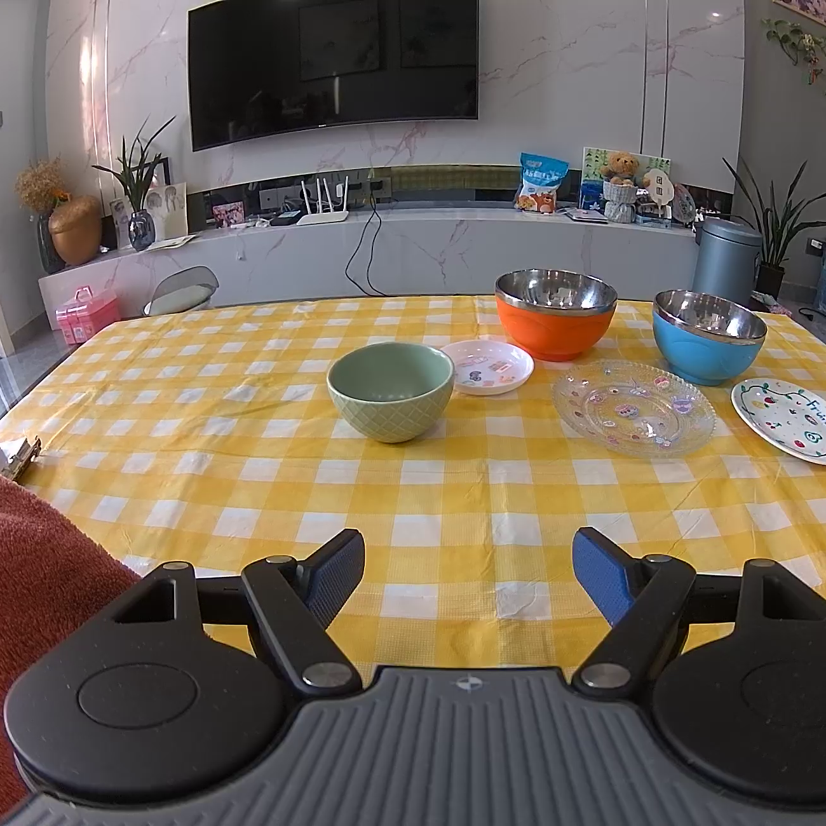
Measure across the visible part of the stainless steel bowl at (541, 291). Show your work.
Physical size: about 12.6 cm
Edge pixels: (495, 286), (617, 298)
Size in the image = sqrt((617 - 495)^2 + (298 - 286)^2) = 123 px
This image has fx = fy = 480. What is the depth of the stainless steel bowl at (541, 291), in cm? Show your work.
Distance from the camera = focal length * physical size / size in the image = 480 * 12.6 / 123 = 49.2 cm
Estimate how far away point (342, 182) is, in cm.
167.2
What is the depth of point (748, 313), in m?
0.434
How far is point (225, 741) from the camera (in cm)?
4.2
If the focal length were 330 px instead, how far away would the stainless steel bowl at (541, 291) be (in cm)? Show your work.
Distance from the camera = focal length * physical size / size in the image = 330 * 12.6 / 123 = 33.8 cm
